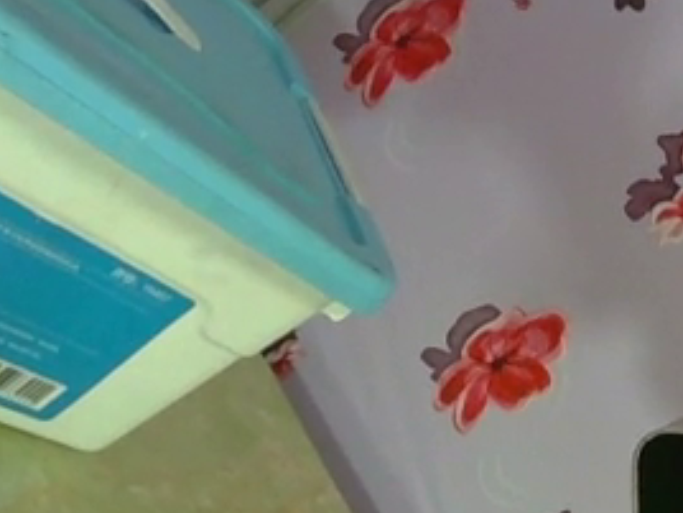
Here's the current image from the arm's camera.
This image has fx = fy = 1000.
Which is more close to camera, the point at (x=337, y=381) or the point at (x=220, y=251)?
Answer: The point at (x=220, y=251).
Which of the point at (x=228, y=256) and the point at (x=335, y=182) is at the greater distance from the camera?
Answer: The point at (x=335, y=182).
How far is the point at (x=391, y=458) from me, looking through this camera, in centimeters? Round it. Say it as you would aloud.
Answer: Seventy-eight centimetres.
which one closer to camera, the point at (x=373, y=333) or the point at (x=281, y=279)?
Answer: The point at (x=281, y=279).
